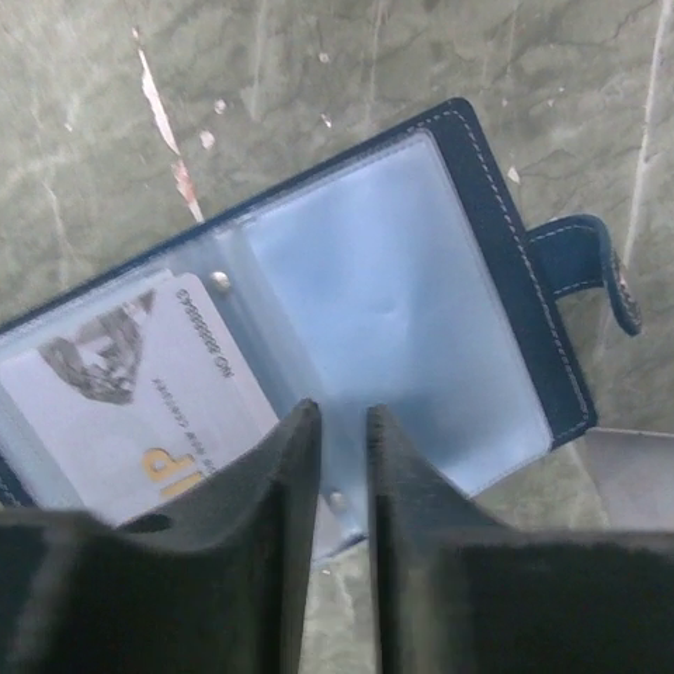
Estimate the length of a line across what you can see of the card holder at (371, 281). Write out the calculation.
True span ≈ 9.2 cm
Edges: (217, 218), (366, 515)
Span in the image = √((366 - 217)² + (515 - 218)²) = 332 px
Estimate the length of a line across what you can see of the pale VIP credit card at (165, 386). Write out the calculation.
True span ≈ 5.5 cm
Edges: (47, 452), (236, 347)
Span in the image = √((236 - 47)² + (452 - 347)²) = 216 px
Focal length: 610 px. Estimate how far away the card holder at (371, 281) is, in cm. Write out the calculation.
Distance = focal length × true span / span in the image = 610 × 9.2 / 332 = 16.9 cm
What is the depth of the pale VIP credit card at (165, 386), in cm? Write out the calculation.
Distance = focal length × true span / span in the image = 610 × 5.5 / 216 = 15.5 cm
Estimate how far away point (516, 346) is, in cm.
16.5
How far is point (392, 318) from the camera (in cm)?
15.6
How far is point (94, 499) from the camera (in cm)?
15.7
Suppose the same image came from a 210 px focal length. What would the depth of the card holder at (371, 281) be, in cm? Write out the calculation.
Distance = focal length × true span / span in the image = 210 × 9.2 / 332 = 5.8 cm
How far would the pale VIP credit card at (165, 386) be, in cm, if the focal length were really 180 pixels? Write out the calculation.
Distance = focal length × true span / span in the image = 180 × 5.5 / 216 = 4.6 cm
